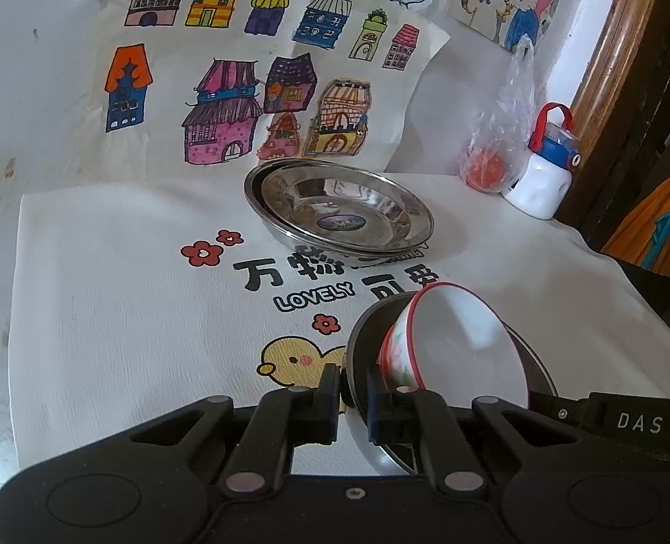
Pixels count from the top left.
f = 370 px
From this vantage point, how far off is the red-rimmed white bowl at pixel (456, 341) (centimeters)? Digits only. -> 18.5
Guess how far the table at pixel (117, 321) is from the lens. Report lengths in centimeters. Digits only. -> 19.5
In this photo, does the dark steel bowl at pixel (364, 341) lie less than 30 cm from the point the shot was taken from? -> yes
